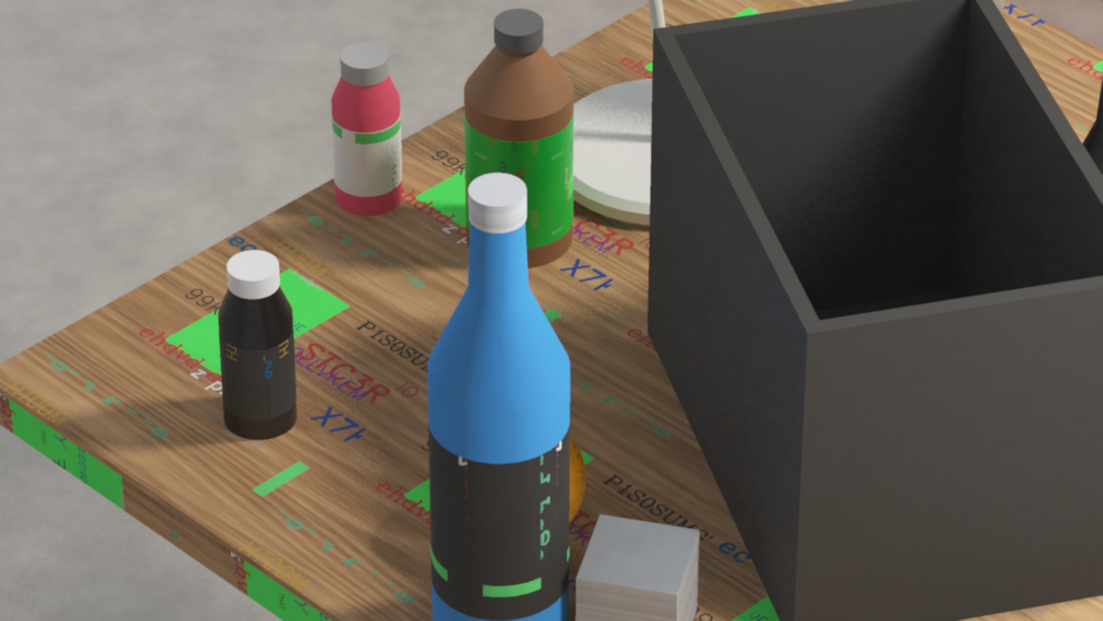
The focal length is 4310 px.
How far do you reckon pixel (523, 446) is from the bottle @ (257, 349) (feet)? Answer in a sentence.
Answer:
Taking depth into account, pixel (523, 446) and the bottle @ (257, 349) are 0.9 ft apart.
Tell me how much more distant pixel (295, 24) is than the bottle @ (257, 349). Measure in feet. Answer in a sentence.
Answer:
Taking the bottle @ (257, 349) as the reference, pixel (295, 24) is farther away by 5.8 ft.
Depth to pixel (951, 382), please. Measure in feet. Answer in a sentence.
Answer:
In this image, the depth of pixel (951, 382) is roughly 7.6 ft.
